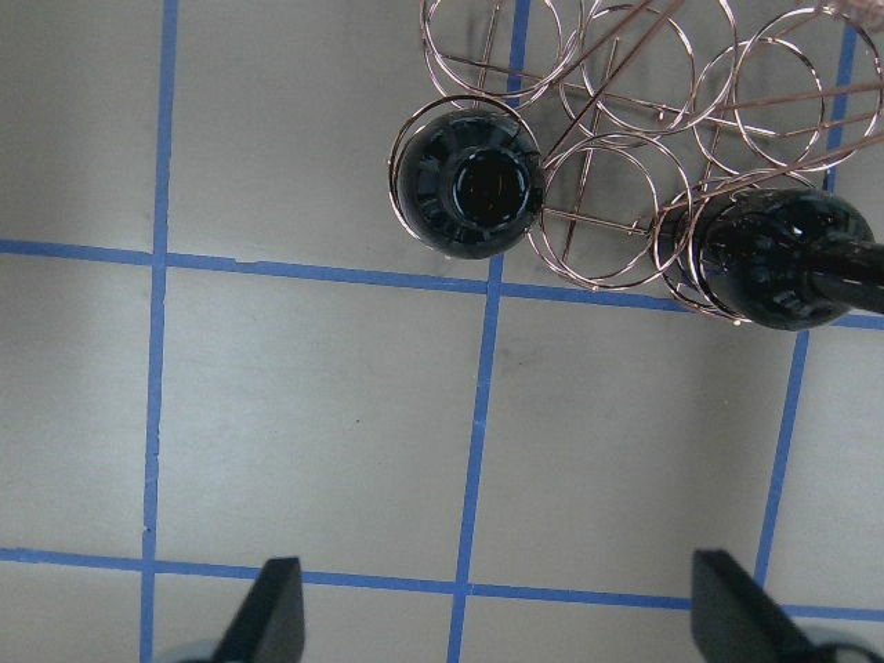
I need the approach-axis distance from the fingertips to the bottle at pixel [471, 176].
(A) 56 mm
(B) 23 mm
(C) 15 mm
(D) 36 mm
(A)
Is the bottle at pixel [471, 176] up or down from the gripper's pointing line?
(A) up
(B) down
(A)
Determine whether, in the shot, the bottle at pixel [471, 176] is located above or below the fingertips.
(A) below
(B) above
(B)
